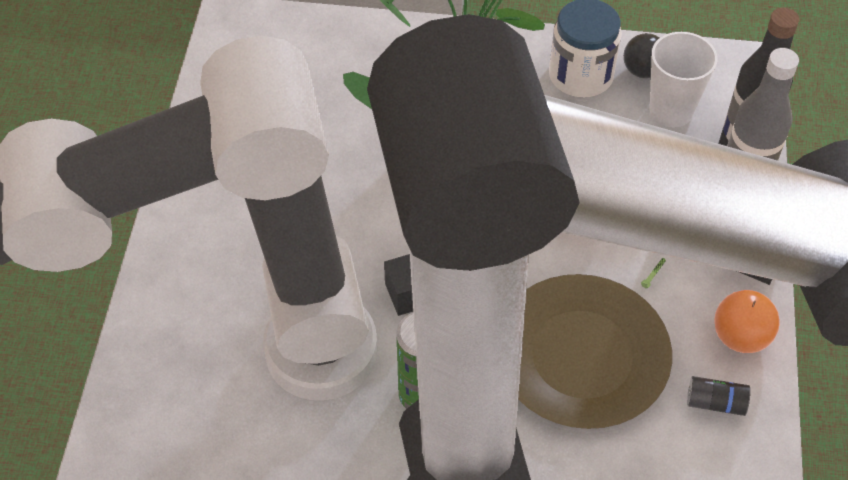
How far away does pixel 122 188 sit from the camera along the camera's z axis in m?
1.10

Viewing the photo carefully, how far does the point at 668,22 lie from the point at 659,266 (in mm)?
1477

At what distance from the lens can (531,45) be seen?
1682 mm

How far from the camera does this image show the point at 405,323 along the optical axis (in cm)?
128.6

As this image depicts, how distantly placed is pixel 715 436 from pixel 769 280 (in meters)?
0.21

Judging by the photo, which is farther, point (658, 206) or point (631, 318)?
point (631, 318)

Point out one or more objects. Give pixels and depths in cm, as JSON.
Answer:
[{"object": "plate", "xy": [591, 352], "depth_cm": 141.6}, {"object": "jar", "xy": [585, 48], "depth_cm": 155.5}]

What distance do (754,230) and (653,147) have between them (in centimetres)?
9.9

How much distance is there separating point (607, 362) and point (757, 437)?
17.6 centimetres

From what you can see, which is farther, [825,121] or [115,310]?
[825,121]

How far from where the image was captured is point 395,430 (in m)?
1.37

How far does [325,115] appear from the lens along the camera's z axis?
1.61 metres

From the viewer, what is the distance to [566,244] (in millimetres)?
1503

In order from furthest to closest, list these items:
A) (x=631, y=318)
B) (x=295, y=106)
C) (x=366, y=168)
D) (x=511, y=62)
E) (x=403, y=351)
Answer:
(x=366, y=168) → (x=631, y=318) → (x=403, y=351) → (x=295, y=106) → (x=511, y=62)

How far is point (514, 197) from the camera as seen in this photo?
0.75m

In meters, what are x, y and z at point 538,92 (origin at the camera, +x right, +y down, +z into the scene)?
(0.069, -0.089, 0.777)

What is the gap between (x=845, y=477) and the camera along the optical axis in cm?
222.5

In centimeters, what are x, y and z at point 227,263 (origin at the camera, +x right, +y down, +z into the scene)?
(-22.7, 2.7, 148.8)
